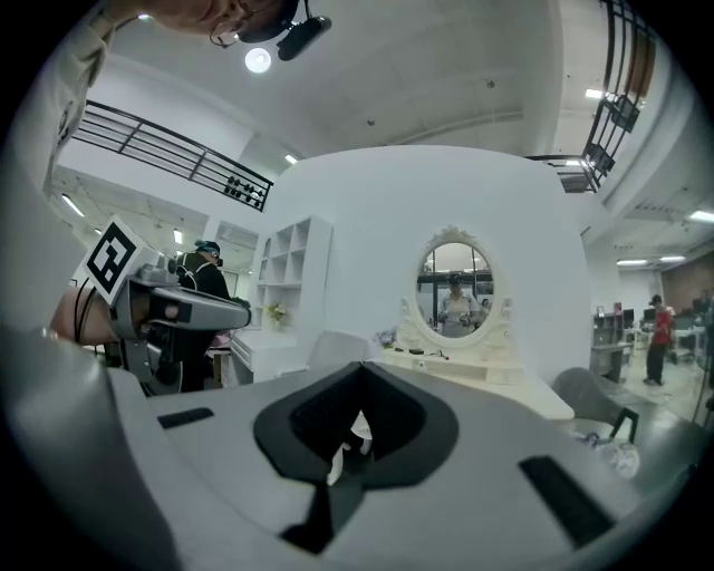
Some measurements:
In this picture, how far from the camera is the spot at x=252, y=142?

3401 mm.

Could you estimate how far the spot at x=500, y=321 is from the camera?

708 mm.

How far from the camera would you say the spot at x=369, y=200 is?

1430 mm.

